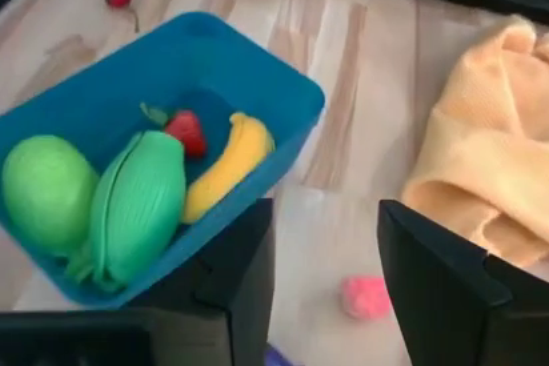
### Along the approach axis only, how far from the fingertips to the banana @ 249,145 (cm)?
17.7 cm

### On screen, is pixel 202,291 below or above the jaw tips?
below

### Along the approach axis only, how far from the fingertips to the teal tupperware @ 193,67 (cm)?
24.8 cm

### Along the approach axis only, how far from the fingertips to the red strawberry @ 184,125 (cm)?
18.7 cm

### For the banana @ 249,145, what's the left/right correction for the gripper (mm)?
42 mm to the left

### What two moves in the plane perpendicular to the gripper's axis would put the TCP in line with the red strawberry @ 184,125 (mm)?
87 mm to the left, 38 mm down

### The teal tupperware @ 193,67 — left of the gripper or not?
yes

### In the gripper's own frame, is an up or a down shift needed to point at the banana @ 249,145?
down

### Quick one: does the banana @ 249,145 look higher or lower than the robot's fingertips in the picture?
higher

